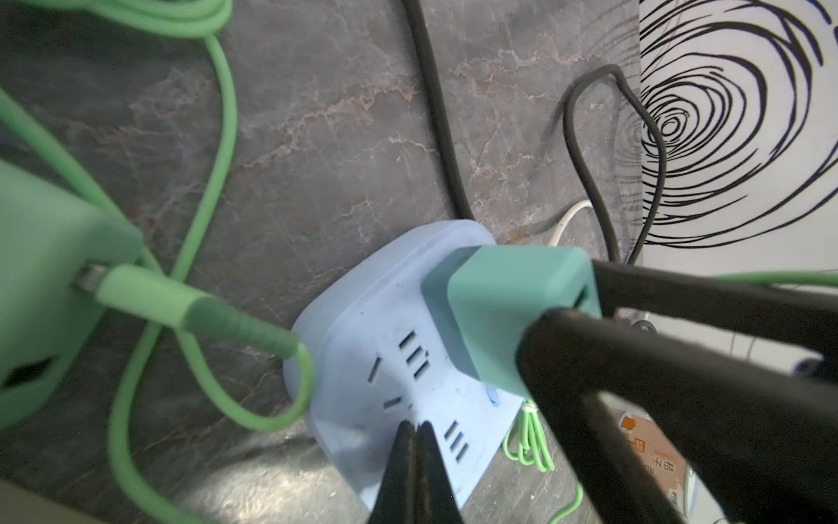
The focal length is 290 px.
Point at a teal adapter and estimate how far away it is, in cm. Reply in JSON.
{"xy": [498, 308], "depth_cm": 7.7}
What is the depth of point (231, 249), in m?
0.092
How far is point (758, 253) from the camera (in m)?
0.345
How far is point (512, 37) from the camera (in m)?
0.183
